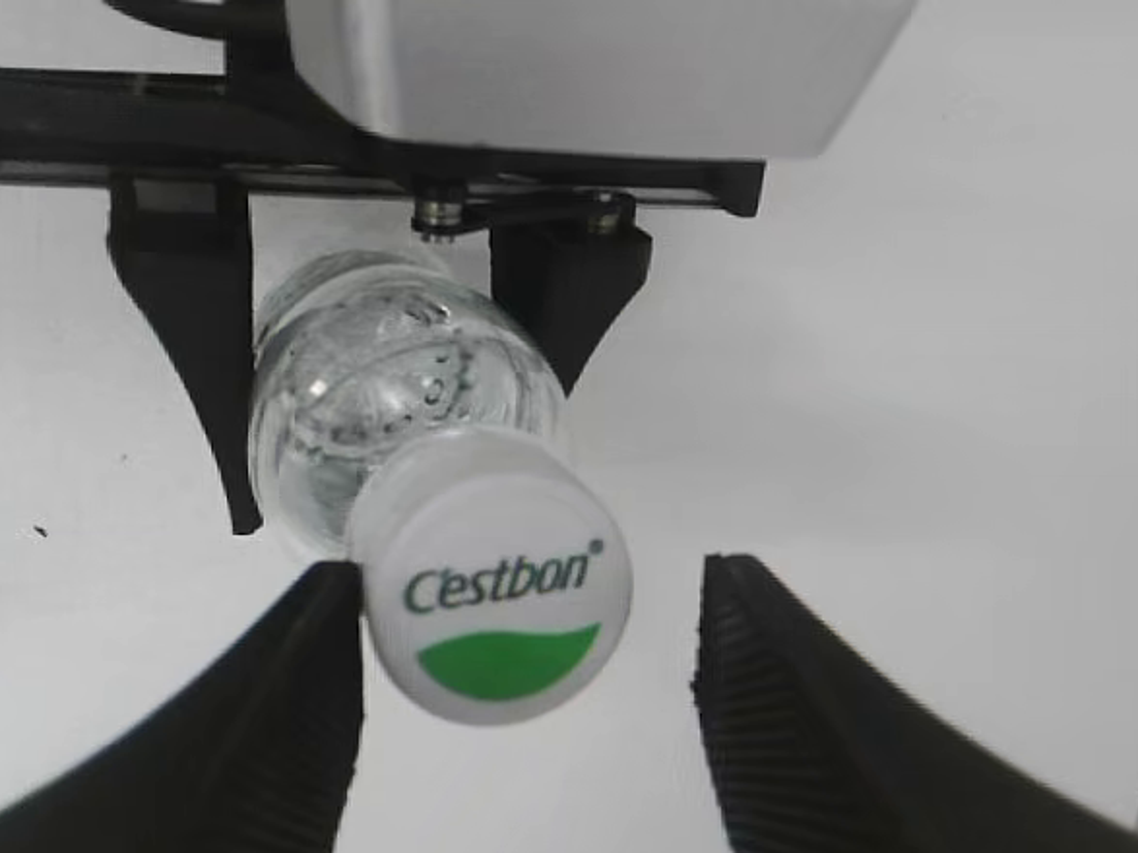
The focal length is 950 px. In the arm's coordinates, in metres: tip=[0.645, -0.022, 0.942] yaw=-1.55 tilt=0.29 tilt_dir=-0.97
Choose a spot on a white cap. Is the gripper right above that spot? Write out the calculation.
White cap: pixel (497, 576)
Spot straight below the gripper: (538, 629)
Error right in the picture ~ -0.009 m
Error up in the picture ~ 0.015 m
Picture right, in the arm's axes = (cos(yaw), sin(yaw)) = (cos(-1.55), sin(-1.55)) = (0.021, -1.000)
Picture up, in the arm's axes = (-sin(yaw), cos(yaw)) = (1.000, 0.021)
Move = error right * picture right + error up * picture up = -0.009 * (0.021, -1.000) + 0.015 * (1.000, 0.021) = (0.015, 0.009) m
Goal = tip + move = (0.645, -0.022) + (0.015, 0.009) = (0.660, -0.013) m
Length of the move = sqrt(0.015**2 + 0.009**2) = 0.017 m
Lined up (within 0.02 m)? 0.017 < 0.02, so yes
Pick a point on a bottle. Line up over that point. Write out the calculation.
Bottle: pixel (390, 415)
Spot straight below the gripper: (538, 629)
Error right in the picture ~ -0.014 m
Error up in the picture ~ 0.019 m
Picture right, in the arm's axes = (cos(yaw), sin(yaw)) = (cos(-1.55), sin(-1.55)) = (0.021, -1.000)
Picture up, in the arm's axes = (-sin(yaw), cos(yaw)) = (1.000, 0.021)
Move = error right * picture right + error up * picture up = -0.014 * (0.021, -1.000) + 0.019 * (1.000, 0.021) = (0.019, 0.014) m
Goal = tip + move = (0.645, -0.022) + (0.019, 0.014) = (0.664, -0.008) m
Length of the move = sqrt(0.019**2 + 0.014**2) = 0.024 m
Lined up before moving (within 0.02 m)? 0.024 >= 0.02, so no
